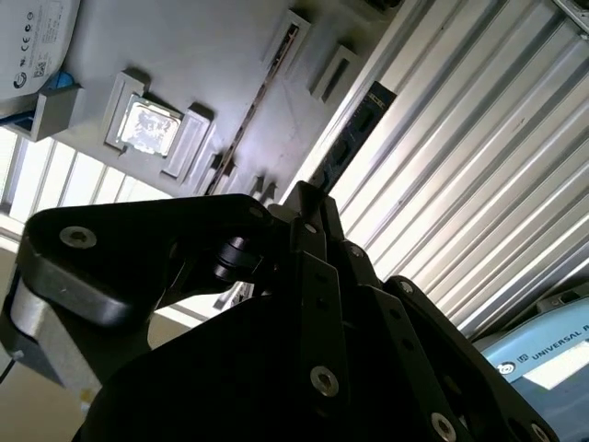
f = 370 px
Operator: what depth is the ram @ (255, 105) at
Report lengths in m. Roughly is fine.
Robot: roughly 0.25 metres
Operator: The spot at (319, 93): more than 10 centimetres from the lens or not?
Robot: yes
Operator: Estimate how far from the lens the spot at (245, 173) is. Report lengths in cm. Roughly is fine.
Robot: roughly 28 centimetres
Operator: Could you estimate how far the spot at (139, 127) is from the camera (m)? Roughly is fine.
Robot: roughly 0.25 metres
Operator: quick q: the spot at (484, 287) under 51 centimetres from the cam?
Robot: yes
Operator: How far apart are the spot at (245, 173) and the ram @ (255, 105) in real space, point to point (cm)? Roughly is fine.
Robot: roughly 5 centimetres
